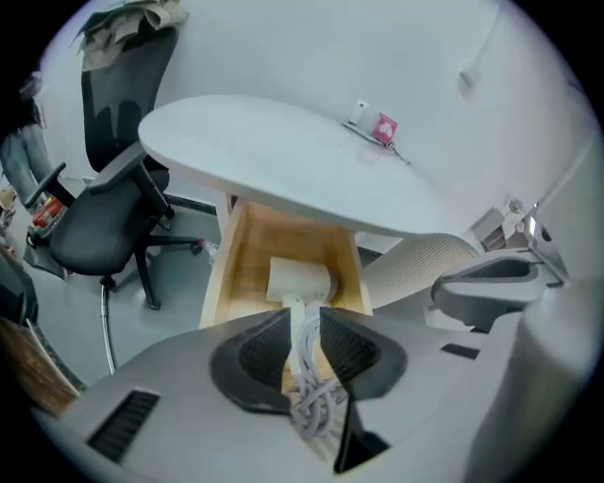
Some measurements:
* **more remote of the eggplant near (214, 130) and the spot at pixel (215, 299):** Not found.
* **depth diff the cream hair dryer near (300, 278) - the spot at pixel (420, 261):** -12 inches.
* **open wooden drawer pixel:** (246, 274)
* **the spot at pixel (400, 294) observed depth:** 25 inches.
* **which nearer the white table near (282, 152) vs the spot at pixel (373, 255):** The white table near (282, 152).
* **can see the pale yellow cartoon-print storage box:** No.
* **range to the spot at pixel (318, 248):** 13 inches.
